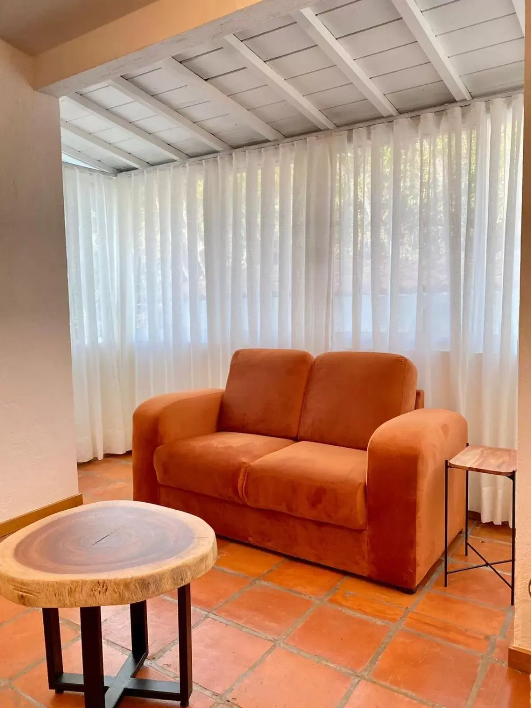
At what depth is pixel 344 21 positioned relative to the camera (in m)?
2.22

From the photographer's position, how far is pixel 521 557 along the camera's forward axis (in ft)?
5.32

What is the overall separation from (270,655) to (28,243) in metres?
2.23

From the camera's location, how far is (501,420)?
2.70m

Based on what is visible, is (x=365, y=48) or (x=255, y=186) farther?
(x=255, y=186)

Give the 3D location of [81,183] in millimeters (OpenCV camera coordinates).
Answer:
(-1367, -1265, 3883)

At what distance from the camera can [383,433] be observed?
217 cm

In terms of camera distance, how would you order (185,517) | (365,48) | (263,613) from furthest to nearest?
(365,48) → (263,613) → (185,517)

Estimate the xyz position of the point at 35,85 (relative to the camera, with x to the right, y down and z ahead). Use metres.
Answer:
(-1.18, -1.38, 2.69)

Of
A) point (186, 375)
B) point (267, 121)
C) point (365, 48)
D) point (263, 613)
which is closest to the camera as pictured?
point (263, 613)

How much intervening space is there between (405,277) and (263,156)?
1256mm

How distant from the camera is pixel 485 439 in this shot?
2.76 m

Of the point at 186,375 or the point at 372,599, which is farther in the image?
the point at 186,375

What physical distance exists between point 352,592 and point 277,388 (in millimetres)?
1206

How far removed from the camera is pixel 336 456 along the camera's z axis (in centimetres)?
248

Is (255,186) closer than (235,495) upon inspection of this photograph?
No

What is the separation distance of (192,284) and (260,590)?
7.47 feet

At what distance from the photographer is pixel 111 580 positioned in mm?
1245

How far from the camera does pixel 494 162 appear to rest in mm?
2641

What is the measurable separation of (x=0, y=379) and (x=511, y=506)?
2689mm

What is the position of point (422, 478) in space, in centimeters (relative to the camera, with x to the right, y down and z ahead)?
(62, 49, 207)

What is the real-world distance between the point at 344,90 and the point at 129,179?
1.98 meters

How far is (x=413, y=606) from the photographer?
2.04 meters
